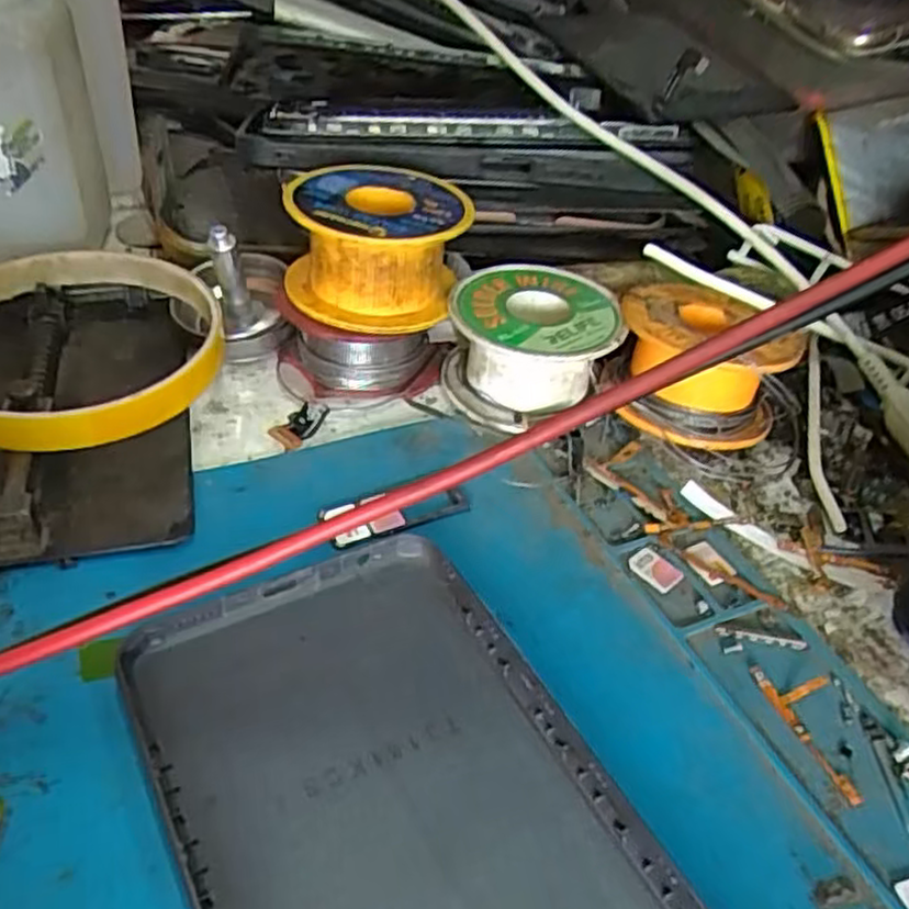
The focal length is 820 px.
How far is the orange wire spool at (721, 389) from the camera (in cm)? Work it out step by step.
Opposite edges: (631, 352), (805, 352)
Physical span ≈ 5.3 cm
Span in the image = 805 − 631 = 174 px
Distance = focal length × physical span / span in the image = 820 × 5.3 / 174 = 25.0 cm
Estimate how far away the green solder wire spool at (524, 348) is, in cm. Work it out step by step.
Opposite edges: (453, 326), (627, 327)
Physical span ≈ 5.4 cm
Span in the image = √((627 − 453)² + (327 − 326)²) = 174 px
Distance = focal length × physical span / span in the image = 820 × 5.4 / 174 = 25.4 cm
